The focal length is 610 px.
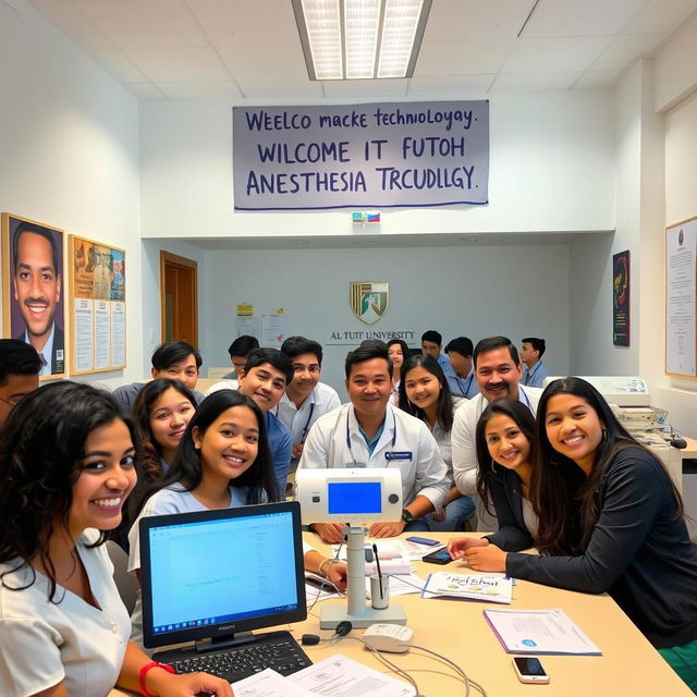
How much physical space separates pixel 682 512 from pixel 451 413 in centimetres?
160

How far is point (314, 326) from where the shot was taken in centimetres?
646

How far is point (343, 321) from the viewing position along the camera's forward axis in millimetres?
6453

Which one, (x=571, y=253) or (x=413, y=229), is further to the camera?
(x=571, y=253)

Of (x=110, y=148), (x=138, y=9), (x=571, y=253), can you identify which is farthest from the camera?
(x=571, y=253)

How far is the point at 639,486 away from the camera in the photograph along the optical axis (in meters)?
1.77

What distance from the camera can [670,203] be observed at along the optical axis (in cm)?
411

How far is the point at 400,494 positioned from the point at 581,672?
1.97 feet

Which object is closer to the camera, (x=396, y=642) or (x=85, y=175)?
(x=396, y=642)

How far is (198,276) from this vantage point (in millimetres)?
6289

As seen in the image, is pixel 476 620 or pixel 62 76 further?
pixel 62 76

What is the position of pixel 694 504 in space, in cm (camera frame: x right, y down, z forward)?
(207, 94, 369)

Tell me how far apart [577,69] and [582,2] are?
924 mm

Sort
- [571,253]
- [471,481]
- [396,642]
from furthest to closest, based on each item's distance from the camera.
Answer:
1. [571,253]
2. [471,481]
3. [396,642]

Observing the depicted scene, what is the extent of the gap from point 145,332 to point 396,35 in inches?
112

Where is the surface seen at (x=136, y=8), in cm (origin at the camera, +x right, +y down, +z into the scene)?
(-118, -189, 341)

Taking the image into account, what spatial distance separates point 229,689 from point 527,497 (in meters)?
1.25

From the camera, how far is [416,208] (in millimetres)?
4777

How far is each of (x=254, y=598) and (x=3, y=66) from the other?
2.99m

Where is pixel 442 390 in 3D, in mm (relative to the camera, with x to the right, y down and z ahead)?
(518, 231, 3381)

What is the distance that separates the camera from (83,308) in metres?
3.87

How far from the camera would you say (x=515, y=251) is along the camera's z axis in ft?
20.7
